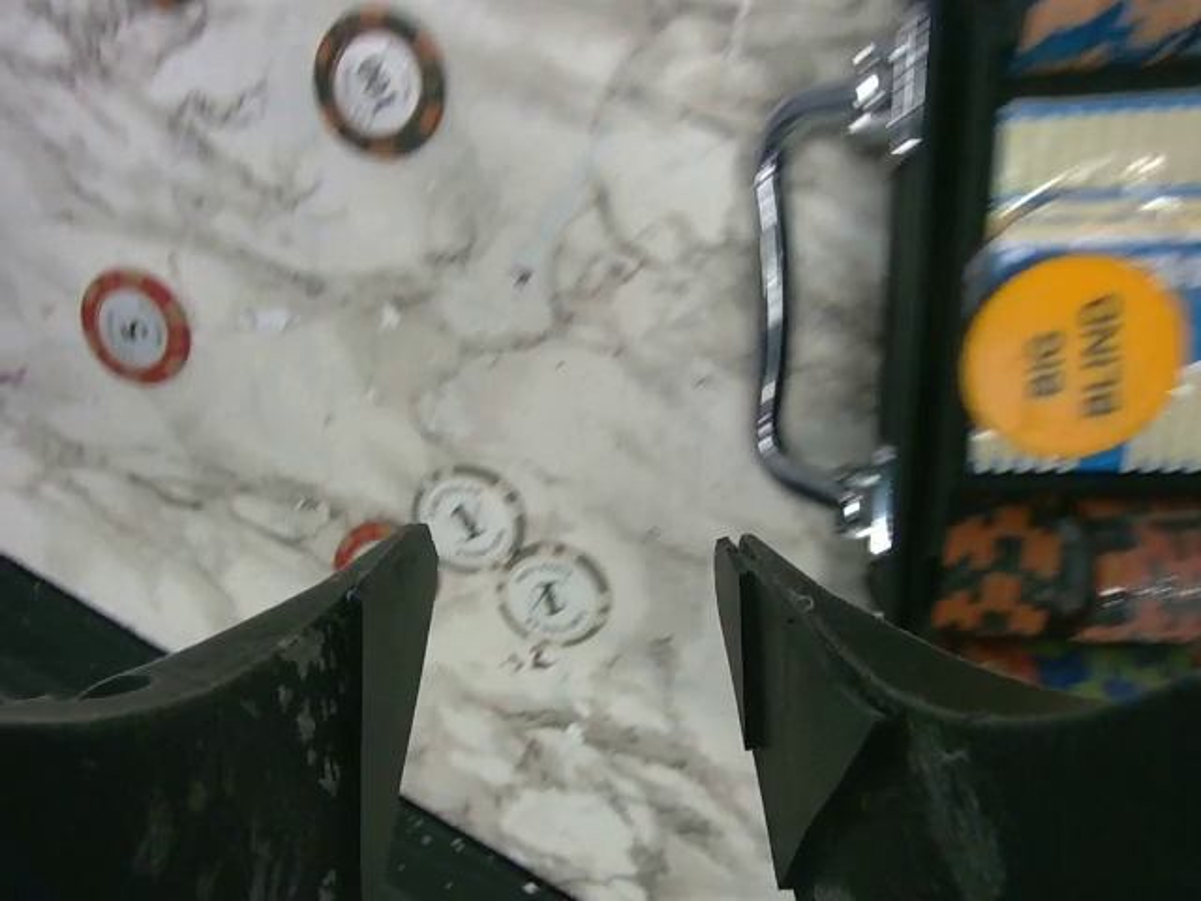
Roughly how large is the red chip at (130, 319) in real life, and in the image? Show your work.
Physical size ≈ 4.1 cm
Edge pixels: (100, 274), (170, 378)
Size in the image = sqrt((170 - 100)^2 + (378 - 274)^2) = 125 px
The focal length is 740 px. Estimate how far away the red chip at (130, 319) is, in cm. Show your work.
Distance from the camera = focal length * physical size / size in the image = 740 * 4.1 / 125 = 24.3 cm
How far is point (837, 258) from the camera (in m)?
0.212
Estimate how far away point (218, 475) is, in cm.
26.9
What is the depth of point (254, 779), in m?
0.076
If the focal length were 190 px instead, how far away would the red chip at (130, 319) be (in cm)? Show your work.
Distance from the camera = focal length * physical size / size in the image = 190 * 4.1 / 125 = 6.2 cm
